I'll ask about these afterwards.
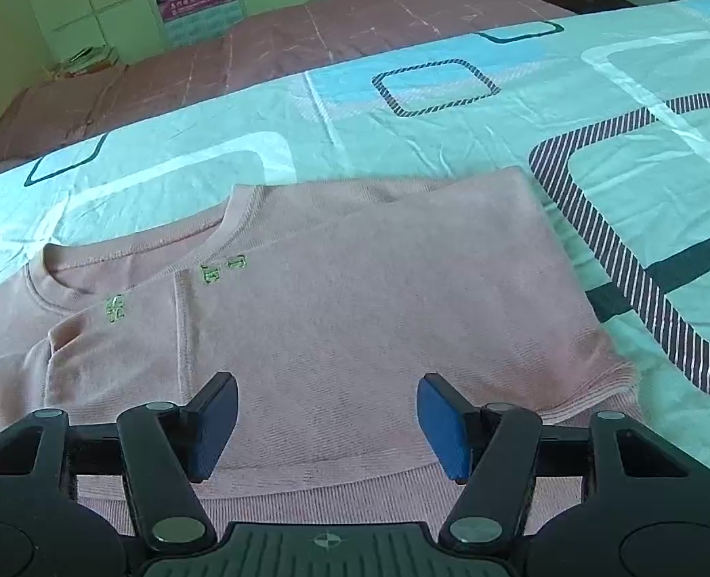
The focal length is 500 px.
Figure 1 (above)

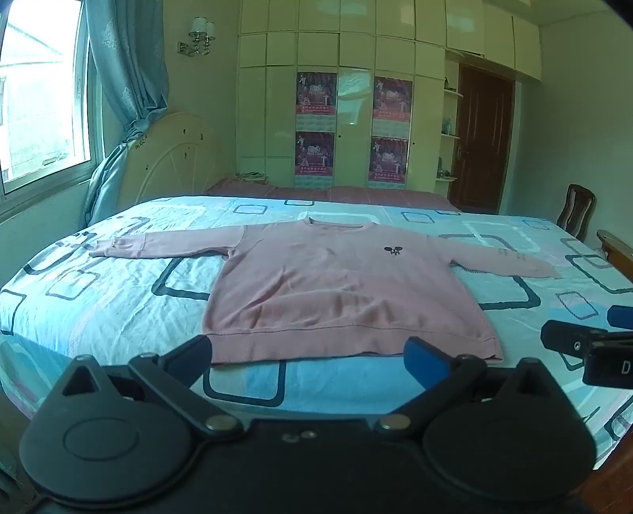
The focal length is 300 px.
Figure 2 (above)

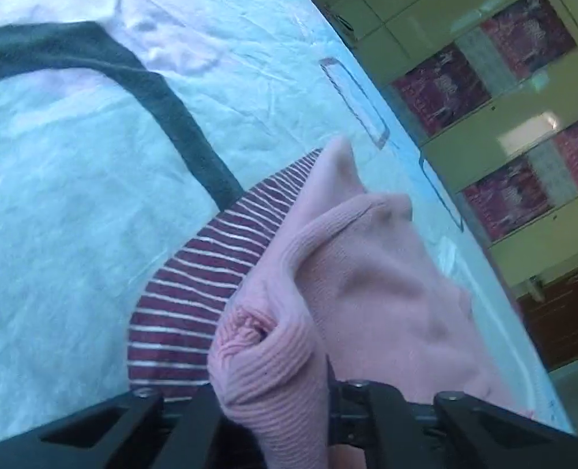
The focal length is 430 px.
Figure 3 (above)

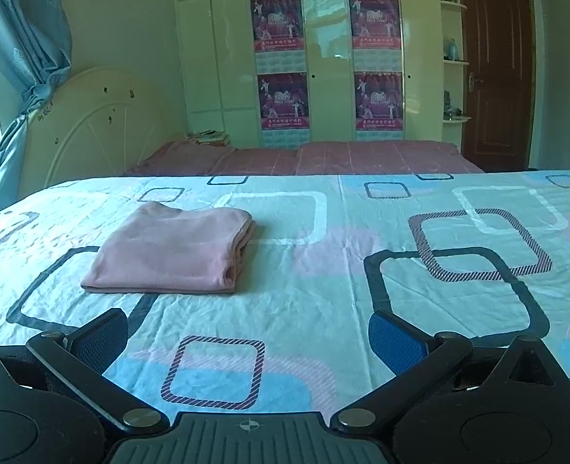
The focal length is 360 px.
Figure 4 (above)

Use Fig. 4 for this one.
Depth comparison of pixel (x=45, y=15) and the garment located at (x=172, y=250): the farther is pixel (x=45, y=15).
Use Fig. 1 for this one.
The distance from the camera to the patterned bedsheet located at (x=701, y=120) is 0.35 meters.
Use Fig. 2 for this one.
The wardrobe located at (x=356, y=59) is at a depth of 2.34 meters.
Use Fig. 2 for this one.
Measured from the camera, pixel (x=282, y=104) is 2.62 meters away.
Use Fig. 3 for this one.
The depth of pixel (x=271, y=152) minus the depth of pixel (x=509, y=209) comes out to -2.16 meters.
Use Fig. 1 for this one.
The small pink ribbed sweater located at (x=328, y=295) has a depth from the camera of 0.29 meters.
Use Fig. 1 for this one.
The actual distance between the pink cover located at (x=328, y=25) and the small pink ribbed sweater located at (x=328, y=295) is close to 1.38 meters.
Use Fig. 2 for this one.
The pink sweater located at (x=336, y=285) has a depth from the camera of 0.55 meters.
